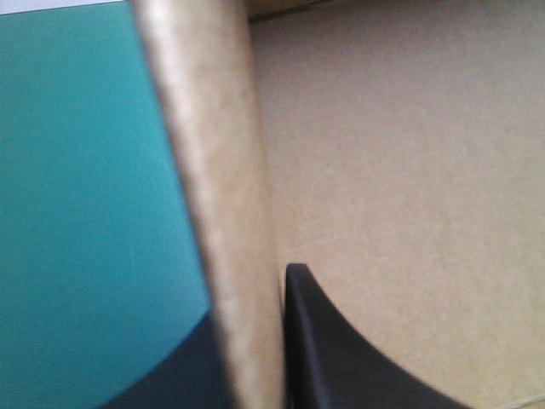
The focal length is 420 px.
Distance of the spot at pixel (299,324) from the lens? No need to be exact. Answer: Approximately 0.09 m
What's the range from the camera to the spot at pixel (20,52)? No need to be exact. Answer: Approximately 0.47 m
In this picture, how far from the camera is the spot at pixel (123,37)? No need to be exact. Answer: Approximately 0.48 m
